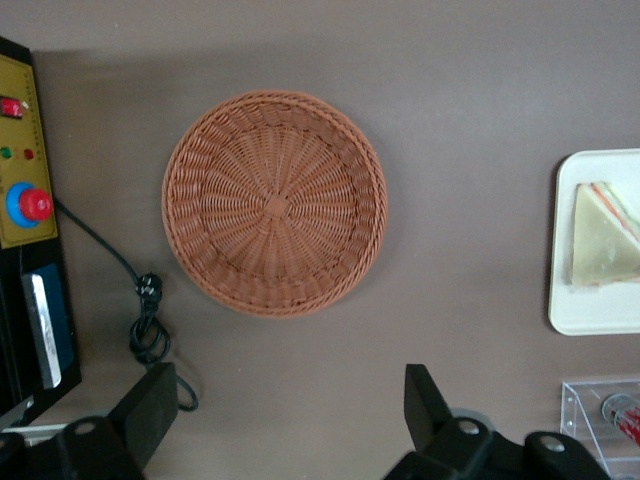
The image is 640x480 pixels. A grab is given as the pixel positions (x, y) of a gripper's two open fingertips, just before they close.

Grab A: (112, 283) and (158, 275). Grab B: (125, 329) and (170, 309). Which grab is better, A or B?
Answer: B

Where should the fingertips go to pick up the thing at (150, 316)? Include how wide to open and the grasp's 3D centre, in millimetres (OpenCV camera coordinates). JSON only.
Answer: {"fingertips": [[128, 316], [166, 315]], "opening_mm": 58, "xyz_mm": [-265, 107, 583]}

